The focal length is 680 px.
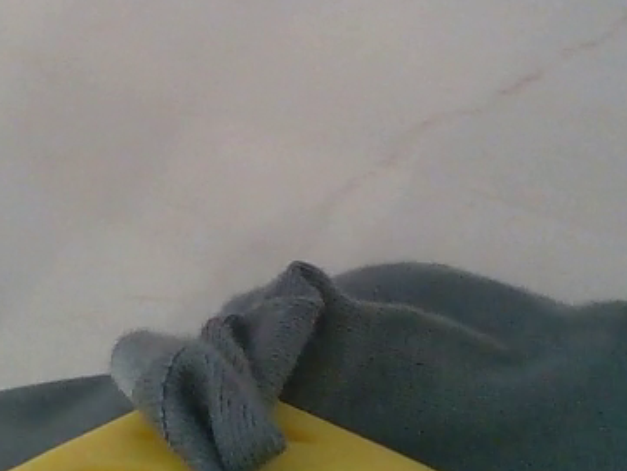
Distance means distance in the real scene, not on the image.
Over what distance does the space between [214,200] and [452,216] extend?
10.6 centimetres

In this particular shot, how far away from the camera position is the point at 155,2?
0.346 metres

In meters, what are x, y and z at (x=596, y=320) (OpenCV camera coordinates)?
(0.094, 0.028, 0.247)

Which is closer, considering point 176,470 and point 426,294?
point 176,470

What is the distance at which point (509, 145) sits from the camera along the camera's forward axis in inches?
10.96

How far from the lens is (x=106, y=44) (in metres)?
0.352

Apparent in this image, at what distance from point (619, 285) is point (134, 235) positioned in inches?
8.08

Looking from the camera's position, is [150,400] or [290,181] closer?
[150,400]

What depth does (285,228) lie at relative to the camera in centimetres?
30.1

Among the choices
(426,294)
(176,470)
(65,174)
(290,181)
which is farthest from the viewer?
(65,174)

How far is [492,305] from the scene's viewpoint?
0.256 meters

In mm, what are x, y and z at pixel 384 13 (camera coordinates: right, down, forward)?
(31, -99, 304)

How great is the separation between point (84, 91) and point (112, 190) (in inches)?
2.42

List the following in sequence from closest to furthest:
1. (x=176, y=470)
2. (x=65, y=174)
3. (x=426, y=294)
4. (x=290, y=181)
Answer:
(x=176, y=470) → (x=426, y=294) → (x=290, y=181) → (x=65, y=174)

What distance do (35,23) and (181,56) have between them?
0.350 ft

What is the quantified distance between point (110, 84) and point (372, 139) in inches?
5.75

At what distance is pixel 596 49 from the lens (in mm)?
274

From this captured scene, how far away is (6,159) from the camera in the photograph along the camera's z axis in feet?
1.181

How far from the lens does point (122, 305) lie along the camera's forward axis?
31.9cm

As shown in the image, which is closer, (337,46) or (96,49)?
(337,46)

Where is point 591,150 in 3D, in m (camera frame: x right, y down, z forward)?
(0.103, -0.032, 0.269)

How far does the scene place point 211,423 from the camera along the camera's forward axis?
3.20 inches

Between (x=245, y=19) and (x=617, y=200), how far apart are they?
0.181 metres
